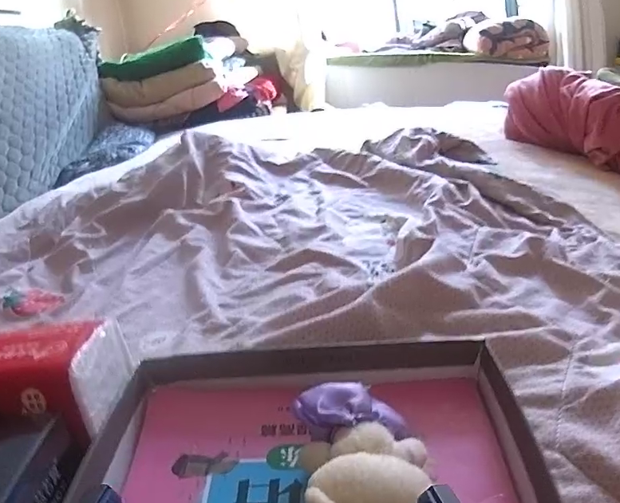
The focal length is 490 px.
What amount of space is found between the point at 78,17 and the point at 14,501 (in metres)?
2.09

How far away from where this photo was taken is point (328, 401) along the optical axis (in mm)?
235

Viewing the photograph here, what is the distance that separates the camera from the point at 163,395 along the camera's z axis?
0.30 m

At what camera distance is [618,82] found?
2.971ft

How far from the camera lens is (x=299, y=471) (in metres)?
0.24

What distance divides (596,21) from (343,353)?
3128 mm

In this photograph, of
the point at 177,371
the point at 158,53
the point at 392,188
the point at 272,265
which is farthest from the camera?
the point at 158,53

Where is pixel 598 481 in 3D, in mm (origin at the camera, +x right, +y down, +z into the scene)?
(153, 109, 204)

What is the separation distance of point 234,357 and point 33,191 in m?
1.17

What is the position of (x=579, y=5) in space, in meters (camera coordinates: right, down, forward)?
(1.595, -1.565, 2.376)

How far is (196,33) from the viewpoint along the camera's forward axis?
8.487 feet

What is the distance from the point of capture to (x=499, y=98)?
279.6cm

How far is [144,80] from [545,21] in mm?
2387

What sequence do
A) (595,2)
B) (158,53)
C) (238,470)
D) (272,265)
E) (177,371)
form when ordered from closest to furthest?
(238,470)
(177,371)
(272,265)
(158,53)
(595,2)

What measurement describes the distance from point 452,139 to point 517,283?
532 mm

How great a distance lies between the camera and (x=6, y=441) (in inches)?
7.96

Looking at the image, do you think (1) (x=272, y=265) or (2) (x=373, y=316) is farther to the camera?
(1) (x=272, y=265)

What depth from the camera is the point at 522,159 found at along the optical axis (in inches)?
35.86

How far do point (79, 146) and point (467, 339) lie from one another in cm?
154.6

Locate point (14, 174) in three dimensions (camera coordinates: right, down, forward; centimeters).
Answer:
(-76.1, -24.3, 112.9)

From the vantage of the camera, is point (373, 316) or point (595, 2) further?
point (595, 2)

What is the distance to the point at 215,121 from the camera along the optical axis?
187.2cm

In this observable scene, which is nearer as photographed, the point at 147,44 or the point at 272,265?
the point at 272,265
